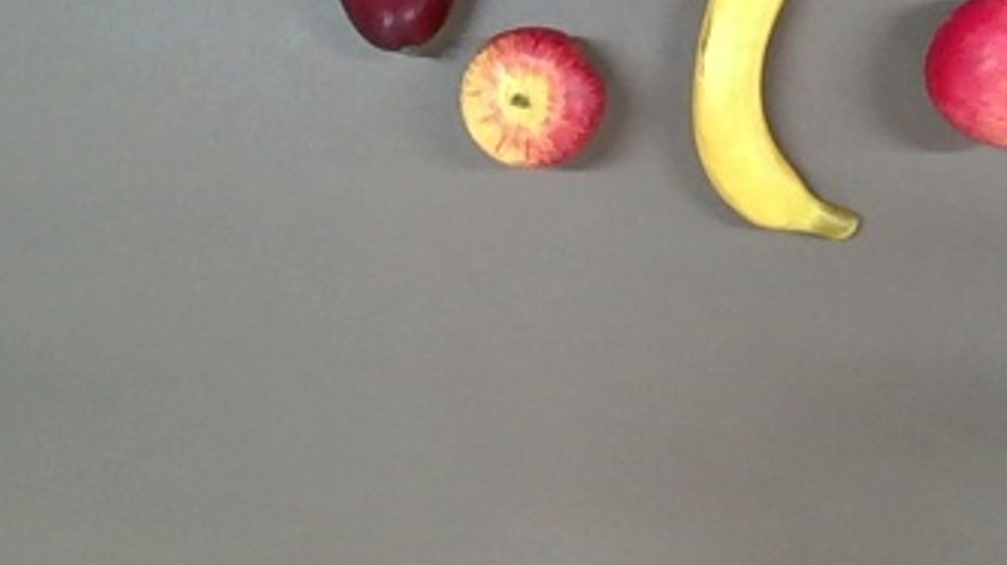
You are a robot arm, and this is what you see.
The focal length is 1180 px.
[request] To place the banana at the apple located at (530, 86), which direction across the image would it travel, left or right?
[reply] left
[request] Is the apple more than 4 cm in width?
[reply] yes
